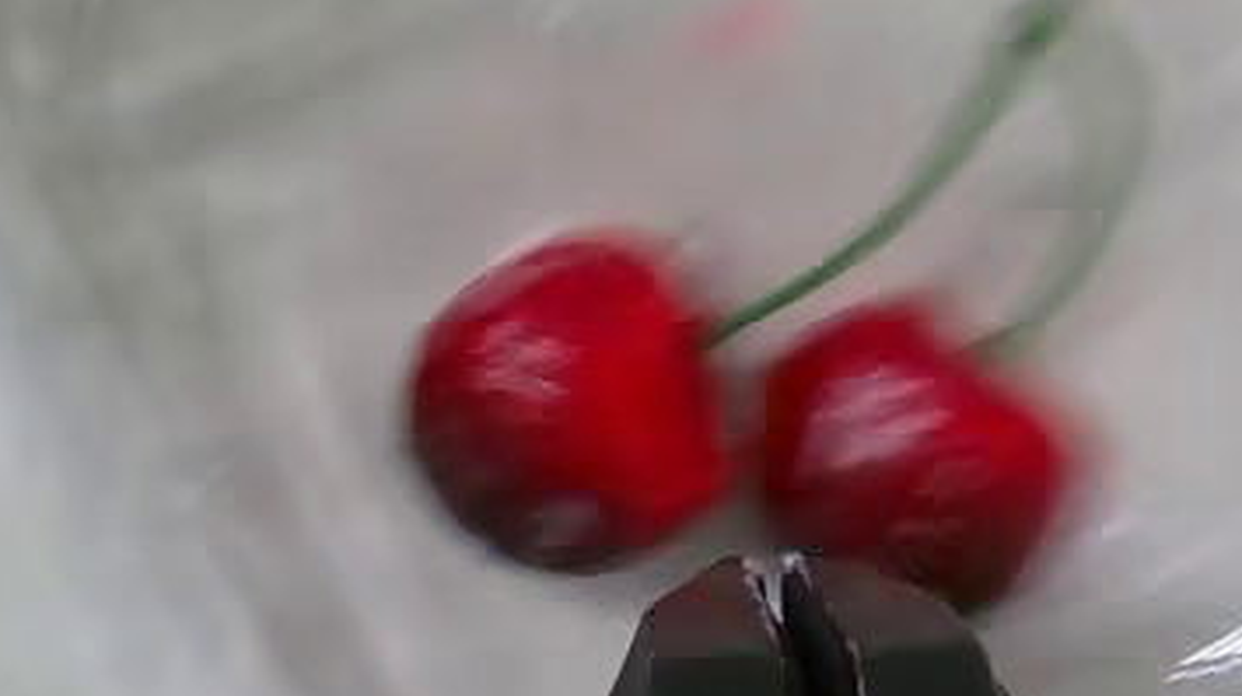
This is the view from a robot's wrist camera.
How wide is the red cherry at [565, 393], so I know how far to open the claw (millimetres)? 29 millimetres
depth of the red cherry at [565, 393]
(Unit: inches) 5.0 inches
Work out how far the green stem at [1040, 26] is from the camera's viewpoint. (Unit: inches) 5.0 inches
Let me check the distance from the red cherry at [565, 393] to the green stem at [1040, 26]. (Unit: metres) 0.056 metres
